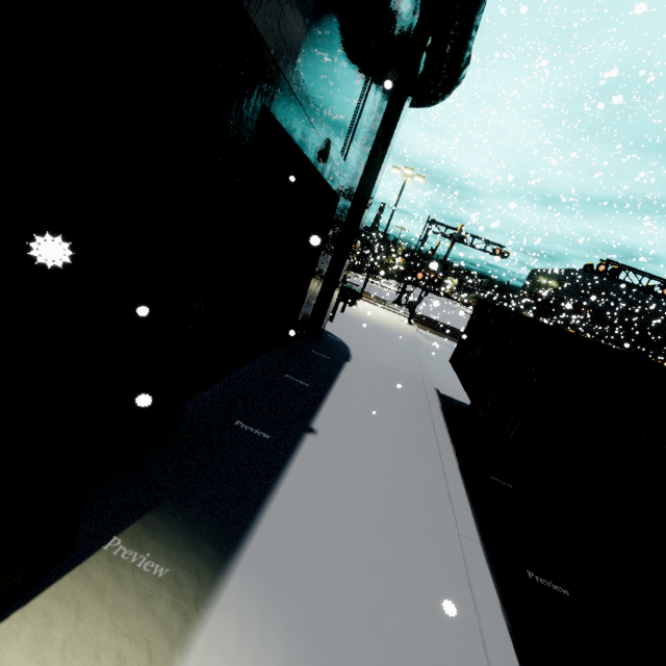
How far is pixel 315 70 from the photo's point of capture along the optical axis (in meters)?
5.06

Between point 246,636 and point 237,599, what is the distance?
31 centimetres

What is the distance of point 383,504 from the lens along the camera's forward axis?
196 inches

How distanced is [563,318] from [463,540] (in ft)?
228

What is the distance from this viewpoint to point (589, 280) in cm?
5941

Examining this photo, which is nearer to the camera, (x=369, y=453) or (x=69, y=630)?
(x=69, y=630)

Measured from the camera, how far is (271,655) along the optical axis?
2750mm

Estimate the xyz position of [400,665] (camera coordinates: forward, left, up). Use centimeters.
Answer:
(302, -61, -302)

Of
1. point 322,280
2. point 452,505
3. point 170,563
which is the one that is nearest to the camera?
point 170,563

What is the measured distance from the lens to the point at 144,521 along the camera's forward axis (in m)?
3.41

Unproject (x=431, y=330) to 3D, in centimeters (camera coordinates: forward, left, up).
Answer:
(2628, -776, 21)

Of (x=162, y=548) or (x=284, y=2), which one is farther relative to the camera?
(x=284, y=2)

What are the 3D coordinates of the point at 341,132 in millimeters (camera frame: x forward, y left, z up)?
(7383, -196, 4441)

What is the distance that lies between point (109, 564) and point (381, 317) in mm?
20009

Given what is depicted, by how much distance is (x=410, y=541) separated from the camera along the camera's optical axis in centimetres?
447

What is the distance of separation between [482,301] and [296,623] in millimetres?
10190

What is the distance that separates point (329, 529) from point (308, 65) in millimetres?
6349

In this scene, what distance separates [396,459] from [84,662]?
4.96 meters

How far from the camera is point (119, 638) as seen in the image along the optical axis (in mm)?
2510

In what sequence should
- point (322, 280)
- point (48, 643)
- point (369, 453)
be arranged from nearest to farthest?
point (48, 643) → point (369, 453) → point (322, 280)

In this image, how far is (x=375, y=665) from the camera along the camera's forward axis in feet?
9.73

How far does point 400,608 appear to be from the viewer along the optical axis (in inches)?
139

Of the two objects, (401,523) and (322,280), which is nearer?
(401,523)
